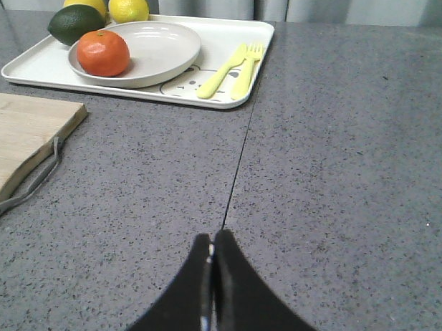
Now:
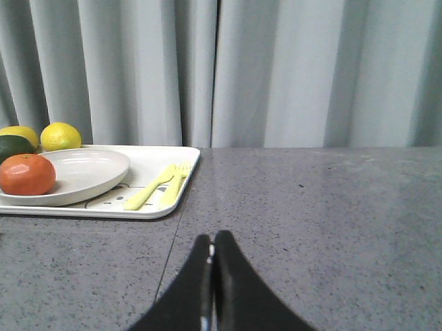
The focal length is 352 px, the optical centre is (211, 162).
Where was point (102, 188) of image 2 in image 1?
[175, 72]
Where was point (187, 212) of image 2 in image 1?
[259, 103]
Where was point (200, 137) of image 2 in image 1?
[274, 8]
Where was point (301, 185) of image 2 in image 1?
[385, 78]
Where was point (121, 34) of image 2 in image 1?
out of view
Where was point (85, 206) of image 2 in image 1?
[160, 89]
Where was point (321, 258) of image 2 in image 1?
[396, 165]
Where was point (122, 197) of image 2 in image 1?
[194, 81]
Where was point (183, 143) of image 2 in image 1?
[255, 14]
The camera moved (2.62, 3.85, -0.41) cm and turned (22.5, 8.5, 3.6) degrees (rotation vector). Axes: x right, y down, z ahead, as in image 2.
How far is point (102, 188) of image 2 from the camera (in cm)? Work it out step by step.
Same point in image 1: (175, 72)
Lens distortion: small
With the camera's turn undone = (175, 72) rotated by (-22.5, -8.5, -3.6) degrees = (120, 216)
Disparity in y = 216 - 188 = 28 px
Pixels from centre = 216 - 162 = 54 px
Depth = (focal length * move down - pixels from centre * move ahead) / disparity = (352 * 3.85 - 54 * (-0.41)) / 28 = (1355.2 - (-22.14)) / 28 = 1377.34 / 28 = 49.2 cm
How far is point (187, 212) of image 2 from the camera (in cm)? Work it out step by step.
Same point in image 1: (259, 103)
Lens distortion: small
With the camera's turn undone = (259, 103) rotated by (-22.5, -8.5, -3.6) degrees = (207, 242)
Disparity in y = 242 - 212 = 30 px
Pixels from centre = 242 - 162 = 80 px
Depth = (focal length * move down - pixels from centre * move ahead) / disparity = (352 * 3.85 - 80 * (-0.41)) / 30 = (1355.2 - (-32.8)) / 30 = 1388 / 30 = 46.3 cm
